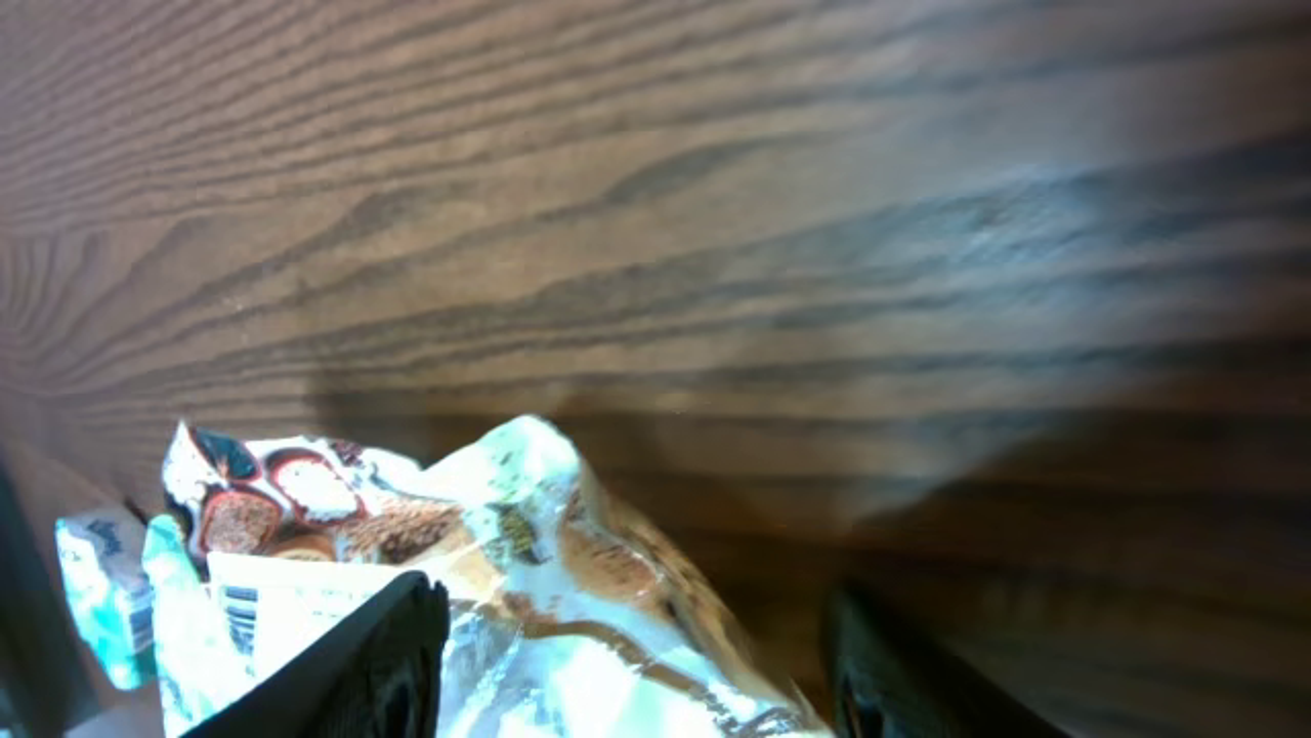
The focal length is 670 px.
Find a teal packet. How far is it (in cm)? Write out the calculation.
Location: (103, 534)
Opposite edges: (96, 508), (118, 687)
Size in the image = √((118 - 96)² + (687 - 508)²) = 180 px
Real size ≈ 8.4 cm
Depth = focal length × real size / size in the image = 670 × 8.4 / 180 = 31.3 cm
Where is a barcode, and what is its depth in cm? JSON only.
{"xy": [238, 595], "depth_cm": 12.6}
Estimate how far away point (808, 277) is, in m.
0.09
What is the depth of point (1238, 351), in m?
0.06
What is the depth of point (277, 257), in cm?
16.4
